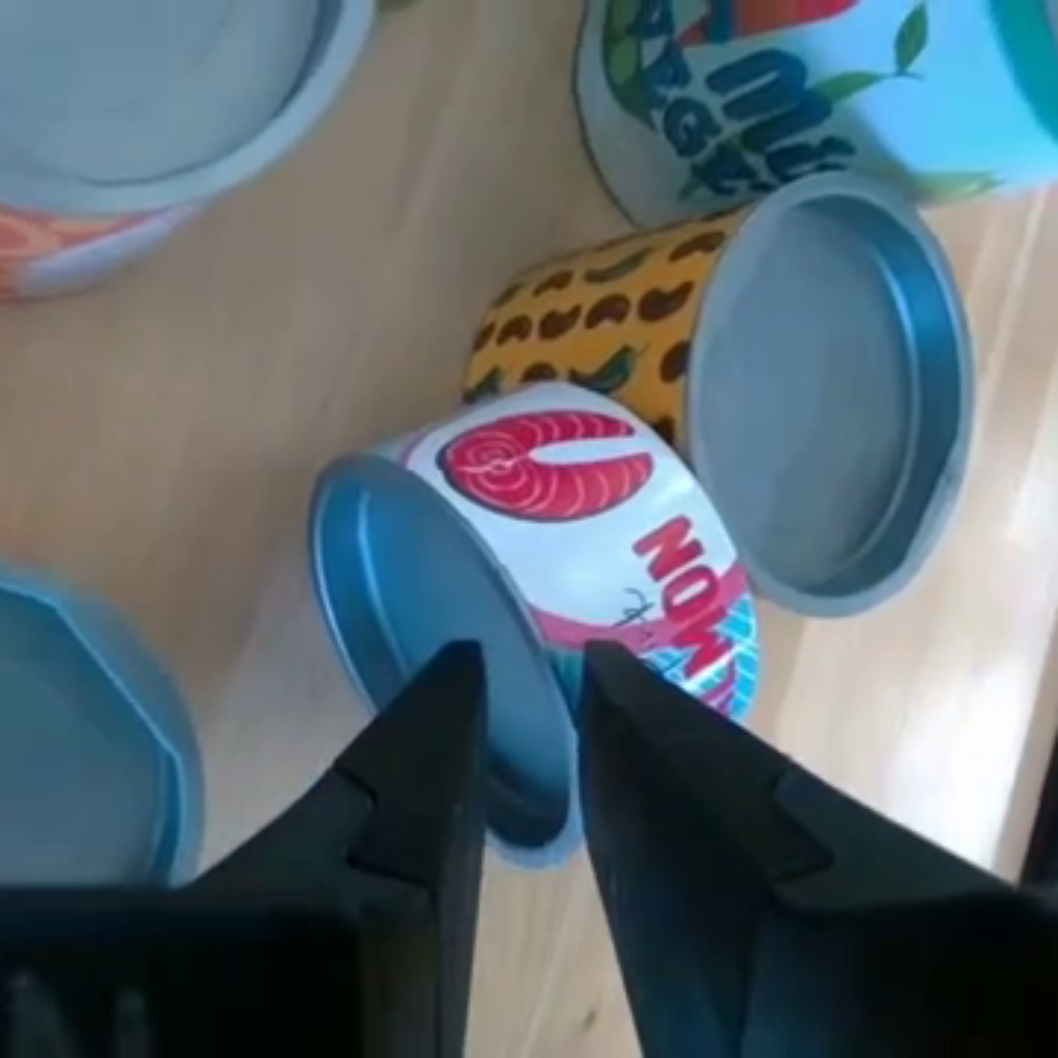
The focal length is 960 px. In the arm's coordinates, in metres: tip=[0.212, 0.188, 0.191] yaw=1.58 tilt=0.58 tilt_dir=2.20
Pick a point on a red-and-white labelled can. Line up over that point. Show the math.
Red-and-white labelled can: pixel (603, 559)
Where the gripper would land: (366, 631)
Offset right in the image ≈ 0.012 m
Offset up in the image ≈ 0.014 m
Image right, in the arm's axes = (cos(yaw), sin(yaw)) = (cos(1.58), sin(1.58)) = (-0.009, 1.000)
Image up, in the arm's axes = (-sin(yaw), cos(yaw)) = (-1.000, -0.009)
Move = offset right × image right + offset up × image up = 0.012 × (-0.009, 1.000) + 0.014 × (-1.000, -0.009) = (-0.014, 0.012) m
Goal = tip + move = (0.212, 0.188) + (-0.014, 0.012) = (0.198, 0.200) m
Distance to move = √((-0.014)² + 0.012²) = 0.018 m
Lined up before moving (within 0.02 m)? 0.018 < 0.02, so yes
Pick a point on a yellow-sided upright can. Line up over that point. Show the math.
Yellow-sided upright can: pixel (830, 398)
Where the gripper would land: (366, 631)
Offset right in the image ≈ 0.067 m
Offset up in the image ≈ 0.038 m
Image right, in the arm's axes = (cos(yaw), sin(yaw)) = (cos(1.58), sin(1.58)) = (-0.009, 1.000)
Image up, in the arm's axes = (-sin(yaw), cos(yaw)) = (-1.000, -0.009)
Move = offset right × image right + offset up × image up = 0.067 × (-0.009, 1.000) + 0.038 × (-1.000, -0.009) = (-0.039, 0.067) m
Goal = tip + move = (0.212, 0.188) + (-0.039, 0.067) = (0.173, 0.255) m
Distance to move = √((-0.039)² + 0.067²) = 0.078 m
Lined up before moving (within 0.02 m)? 0.078 ≥ 0.02, so no
